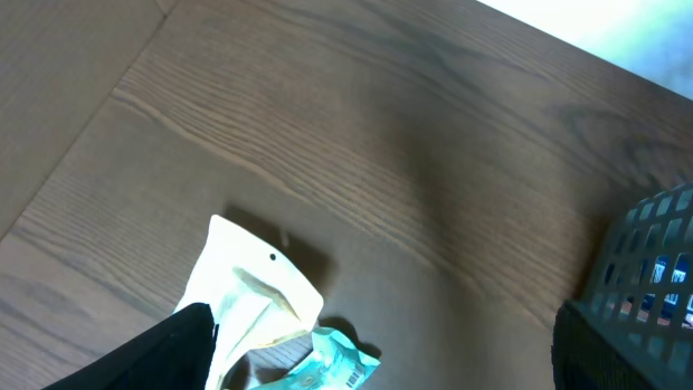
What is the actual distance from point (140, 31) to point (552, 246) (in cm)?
57.3

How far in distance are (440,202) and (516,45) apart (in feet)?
0.81

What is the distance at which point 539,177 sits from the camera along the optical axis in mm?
444

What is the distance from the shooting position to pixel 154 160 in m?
0.44

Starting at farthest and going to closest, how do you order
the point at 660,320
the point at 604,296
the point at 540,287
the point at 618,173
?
the point at 618,173 > the point at 540,287 > the point at 604,296 > the point at 660,320

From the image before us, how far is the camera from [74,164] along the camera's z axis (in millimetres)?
437

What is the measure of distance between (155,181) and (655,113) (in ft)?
2.10

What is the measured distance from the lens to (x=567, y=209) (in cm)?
43.6

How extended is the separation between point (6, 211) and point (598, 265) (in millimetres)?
683

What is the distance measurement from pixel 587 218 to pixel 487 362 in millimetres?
211

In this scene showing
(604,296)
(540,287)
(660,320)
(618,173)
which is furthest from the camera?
(618,173)

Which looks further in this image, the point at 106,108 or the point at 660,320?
the point at 106,108

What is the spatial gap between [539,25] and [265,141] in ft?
1.30

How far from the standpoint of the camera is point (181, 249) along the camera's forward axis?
41.7cm

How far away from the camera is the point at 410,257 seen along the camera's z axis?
0.42 metres

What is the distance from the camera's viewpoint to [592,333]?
0.248 ft

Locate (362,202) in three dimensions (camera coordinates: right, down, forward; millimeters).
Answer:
(19, 9, 433)

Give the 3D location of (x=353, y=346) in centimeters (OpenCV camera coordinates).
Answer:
(0.8, 15.9, 38.0)

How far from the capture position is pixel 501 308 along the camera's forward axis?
40.9 cm

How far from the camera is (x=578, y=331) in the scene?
8.1cm

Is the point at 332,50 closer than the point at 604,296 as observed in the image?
No

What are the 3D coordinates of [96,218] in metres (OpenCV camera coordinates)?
(-0.292, 0.027, 0.423)

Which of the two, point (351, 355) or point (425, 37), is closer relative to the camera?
point (351, 355)
